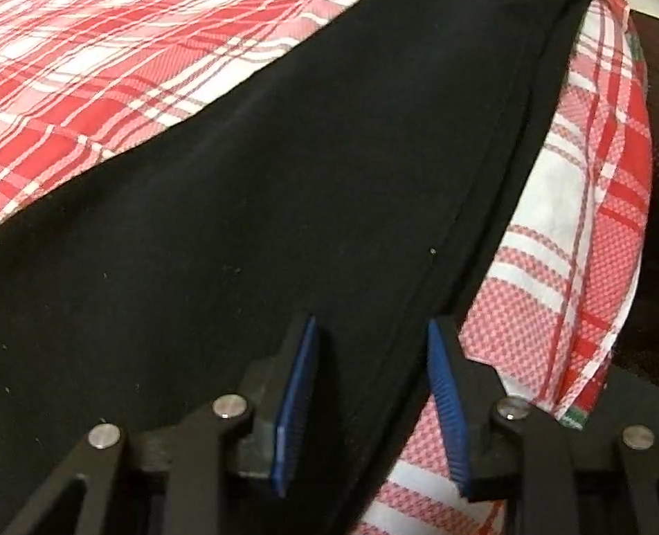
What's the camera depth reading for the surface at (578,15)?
204 millimeters

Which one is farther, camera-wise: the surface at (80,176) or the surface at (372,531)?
the surface at (80,176)

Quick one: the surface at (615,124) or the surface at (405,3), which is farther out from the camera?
the surface at (405,3)

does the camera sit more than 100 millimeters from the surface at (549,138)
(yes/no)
yes

